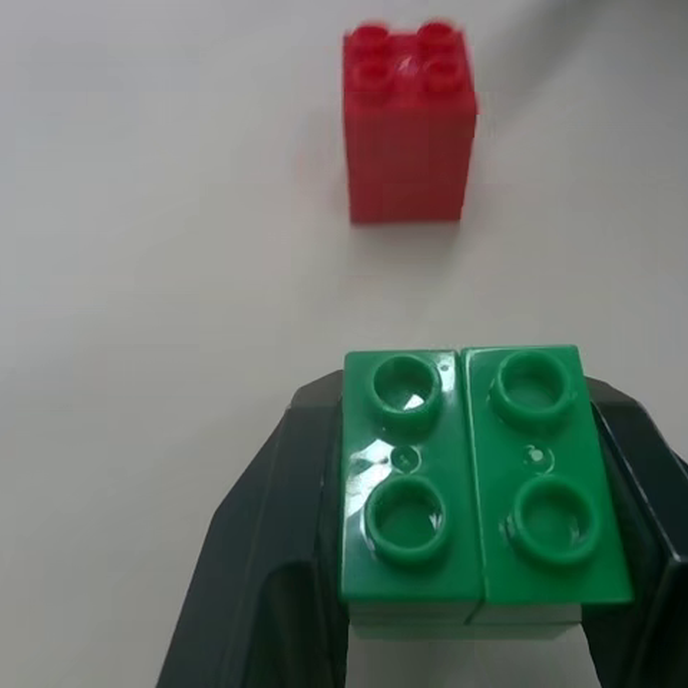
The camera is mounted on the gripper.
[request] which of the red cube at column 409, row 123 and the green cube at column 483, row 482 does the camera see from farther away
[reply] The red cube lies farther out.
